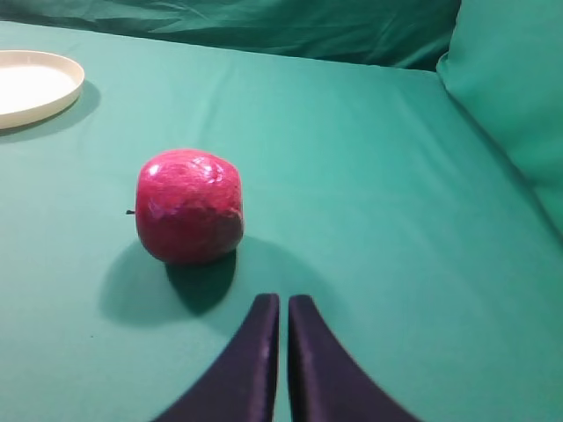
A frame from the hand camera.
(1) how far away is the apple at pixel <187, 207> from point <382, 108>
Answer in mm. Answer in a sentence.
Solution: They're about 358 mm apart.
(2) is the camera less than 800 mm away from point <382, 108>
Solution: yes
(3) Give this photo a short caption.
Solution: Red apple on a green surface
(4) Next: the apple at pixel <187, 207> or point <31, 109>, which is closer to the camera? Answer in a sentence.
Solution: The apple at pixel <187, 207> is closer to the camera.
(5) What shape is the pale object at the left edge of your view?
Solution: It looks round and flat, like a plate or shallow dish, though part of it is cut off by the edge.
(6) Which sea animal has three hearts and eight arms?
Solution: An octopus
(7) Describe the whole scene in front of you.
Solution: A shiny red apple lies on its side on a smooth green surface, with a soft shadow beneath it. A pale, round, plate-like object is partly visible at the upper left, and the dark tips of your gripper reach in from the bottom. The green backdrop rises at the back and on the right.
